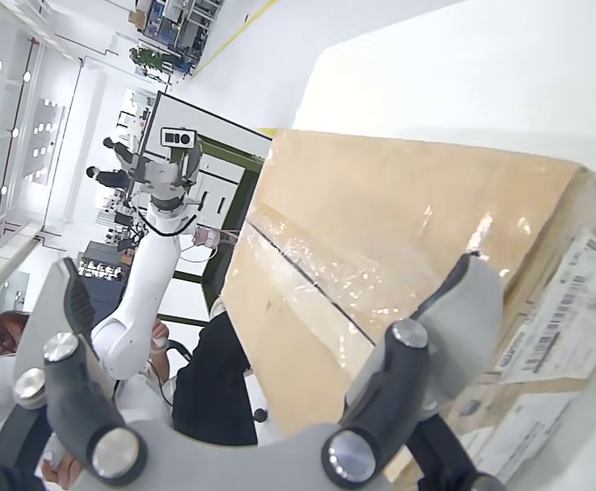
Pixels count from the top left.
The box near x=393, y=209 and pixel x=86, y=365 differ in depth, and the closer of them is pixel x=86, y=365.
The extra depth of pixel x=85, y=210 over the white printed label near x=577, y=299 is 5.224 metres.
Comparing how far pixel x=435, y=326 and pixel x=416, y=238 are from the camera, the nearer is pixel x=435, y=326.
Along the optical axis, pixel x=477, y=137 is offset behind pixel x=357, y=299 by 0.131 metres.
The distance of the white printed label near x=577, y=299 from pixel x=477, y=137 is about 0.230 metres.
